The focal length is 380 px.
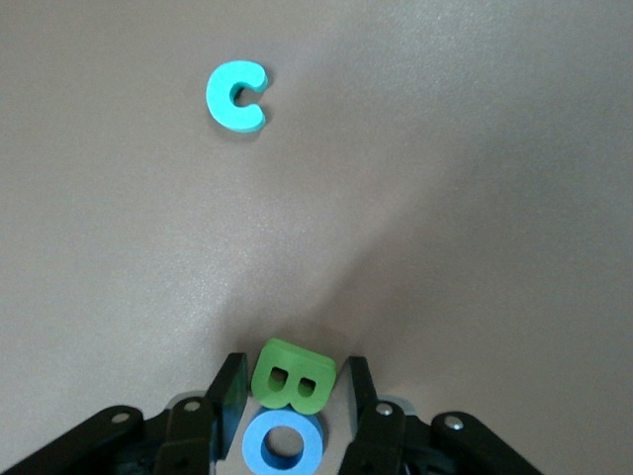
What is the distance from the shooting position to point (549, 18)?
0.140 m

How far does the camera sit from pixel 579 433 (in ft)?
0.499

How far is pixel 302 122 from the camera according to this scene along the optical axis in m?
0.147

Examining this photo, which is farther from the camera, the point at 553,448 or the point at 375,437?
the point at 553,448

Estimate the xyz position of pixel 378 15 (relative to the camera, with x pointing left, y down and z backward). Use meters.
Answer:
(-0.022, -0.085, -0.143)

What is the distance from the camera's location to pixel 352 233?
15.0cm

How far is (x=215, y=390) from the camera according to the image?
128 millimetres

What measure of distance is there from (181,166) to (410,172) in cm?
9.0

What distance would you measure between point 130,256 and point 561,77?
181 millimetres

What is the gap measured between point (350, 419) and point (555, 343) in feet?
0.281

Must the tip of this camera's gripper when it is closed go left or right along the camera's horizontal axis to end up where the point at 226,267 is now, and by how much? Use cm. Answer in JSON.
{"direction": "left", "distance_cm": 2.7}

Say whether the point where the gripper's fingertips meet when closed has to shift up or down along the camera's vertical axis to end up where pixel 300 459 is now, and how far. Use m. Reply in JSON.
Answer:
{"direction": "down", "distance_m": 0.026}

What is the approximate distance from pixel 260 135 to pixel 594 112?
0.414 ft

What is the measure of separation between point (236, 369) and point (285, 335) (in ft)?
0.074

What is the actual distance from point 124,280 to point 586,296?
0.184 meters

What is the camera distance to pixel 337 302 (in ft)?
0.500

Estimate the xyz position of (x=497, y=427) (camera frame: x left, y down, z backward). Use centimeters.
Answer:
(-7.2, 7.5, -15.4)

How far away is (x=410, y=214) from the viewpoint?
0.486ft

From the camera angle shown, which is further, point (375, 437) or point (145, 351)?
point (145, 351)

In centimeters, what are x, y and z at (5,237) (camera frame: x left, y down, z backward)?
(13.0, -0.2, -15.7)

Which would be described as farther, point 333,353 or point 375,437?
point 333,353

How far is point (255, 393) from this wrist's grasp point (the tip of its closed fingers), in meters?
0.020

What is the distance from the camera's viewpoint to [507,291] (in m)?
0.149

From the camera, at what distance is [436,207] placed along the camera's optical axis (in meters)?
0.148

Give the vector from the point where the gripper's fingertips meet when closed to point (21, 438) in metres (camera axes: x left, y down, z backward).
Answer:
(0.118, 0.023, 0.000)
